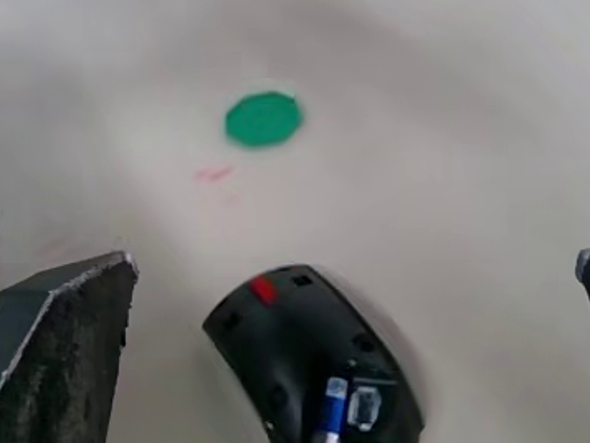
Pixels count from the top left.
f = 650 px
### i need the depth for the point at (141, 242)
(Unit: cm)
33.6 cm

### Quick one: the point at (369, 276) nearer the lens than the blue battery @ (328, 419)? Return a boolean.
False

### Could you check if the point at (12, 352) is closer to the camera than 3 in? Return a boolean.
True

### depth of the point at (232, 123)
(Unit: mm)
387 mm

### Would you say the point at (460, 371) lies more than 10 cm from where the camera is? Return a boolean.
True

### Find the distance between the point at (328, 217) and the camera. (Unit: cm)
32.6 cm

